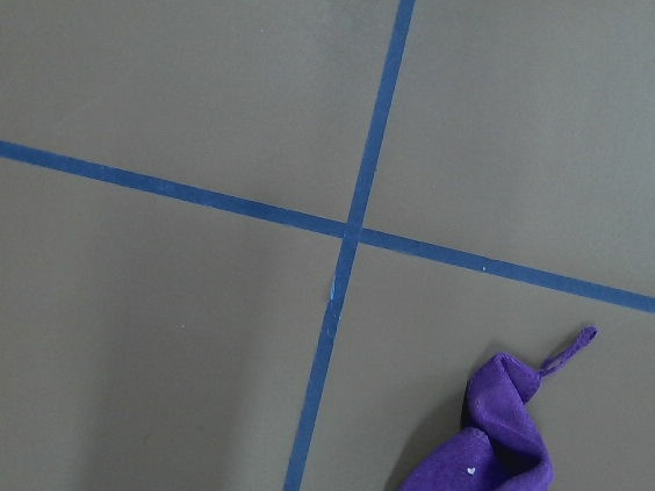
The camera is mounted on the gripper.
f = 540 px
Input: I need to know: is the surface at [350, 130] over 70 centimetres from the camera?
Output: no
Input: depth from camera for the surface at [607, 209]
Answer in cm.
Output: about 34.9 centimetres
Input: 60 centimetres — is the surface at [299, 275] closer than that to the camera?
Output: yes
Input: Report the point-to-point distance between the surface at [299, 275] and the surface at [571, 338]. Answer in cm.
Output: about 18.0 centimetres
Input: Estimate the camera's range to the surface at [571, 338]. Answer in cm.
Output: about 34.3 centimetres
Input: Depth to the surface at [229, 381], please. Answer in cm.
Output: about 33.1 centimetres
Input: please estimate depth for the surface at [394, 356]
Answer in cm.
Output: about 33.7 centimetres
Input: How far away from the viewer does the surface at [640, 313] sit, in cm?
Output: about 34.5 centimetres
